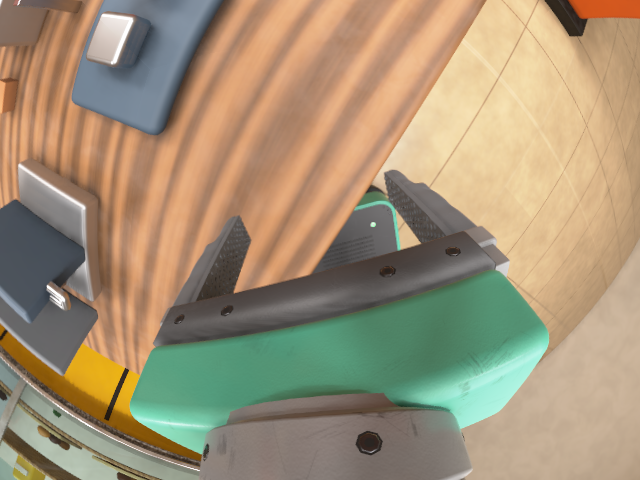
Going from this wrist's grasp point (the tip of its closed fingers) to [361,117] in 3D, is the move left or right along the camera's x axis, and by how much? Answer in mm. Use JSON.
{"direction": "right", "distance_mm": 51}

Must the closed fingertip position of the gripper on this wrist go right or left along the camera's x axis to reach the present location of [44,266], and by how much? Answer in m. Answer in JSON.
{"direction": "left", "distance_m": 0.386}

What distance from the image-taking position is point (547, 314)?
6.421 feet

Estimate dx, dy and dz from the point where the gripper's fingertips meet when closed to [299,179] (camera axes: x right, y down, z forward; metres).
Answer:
(-0.020, -0.048, 0.110)

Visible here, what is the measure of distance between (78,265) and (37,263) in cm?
7.5

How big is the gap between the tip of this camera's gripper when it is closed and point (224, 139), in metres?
0.162

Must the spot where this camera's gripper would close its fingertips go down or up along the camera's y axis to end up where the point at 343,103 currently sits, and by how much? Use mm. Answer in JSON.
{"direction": "up", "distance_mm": 127}

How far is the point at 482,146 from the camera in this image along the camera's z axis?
1.077 m

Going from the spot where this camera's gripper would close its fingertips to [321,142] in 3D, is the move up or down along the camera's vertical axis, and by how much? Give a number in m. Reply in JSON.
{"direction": "up", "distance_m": 0.087}

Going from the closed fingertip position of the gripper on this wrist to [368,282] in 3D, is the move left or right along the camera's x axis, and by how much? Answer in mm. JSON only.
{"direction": "right", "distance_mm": 18}

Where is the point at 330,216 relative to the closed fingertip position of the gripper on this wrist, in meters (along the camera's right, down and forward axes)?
(0.018, -0.006, 0.137)

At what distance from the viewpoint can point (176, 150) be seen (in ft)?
0.866

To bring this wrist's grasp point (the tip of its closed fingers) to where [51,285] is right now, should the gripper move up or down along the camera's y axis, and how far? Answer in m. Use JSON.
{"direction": "down", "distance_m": 0.085}

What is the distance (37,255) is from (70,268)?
0.209 ft

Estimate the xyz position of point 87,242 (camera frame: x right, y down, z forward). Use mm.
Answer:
(-373, 4, 282)

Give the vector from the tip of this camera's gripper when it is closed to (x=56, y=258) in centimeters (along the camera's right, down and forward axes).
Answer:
(-38.3, 5.1, 3.9)

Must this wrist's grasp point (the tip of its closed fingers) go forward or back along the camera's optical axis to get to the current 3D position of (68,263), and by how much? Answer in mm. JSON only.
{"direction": "forward", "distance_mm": 52}

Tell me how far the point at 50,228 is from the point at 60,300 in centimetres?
15.0

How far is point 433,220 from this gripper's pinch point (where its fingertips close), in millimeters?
99

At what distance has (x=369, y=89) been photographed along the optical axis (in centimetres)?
24.2
